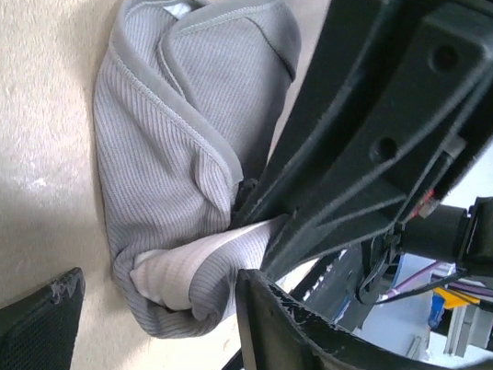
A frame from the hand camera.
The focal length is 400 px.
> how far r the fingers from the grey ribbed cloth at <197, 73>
8.3 cm.
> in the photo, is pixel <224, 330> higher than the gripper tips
No.
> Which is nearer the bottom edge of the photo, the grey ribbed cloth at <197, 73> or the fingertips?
The fingertips.
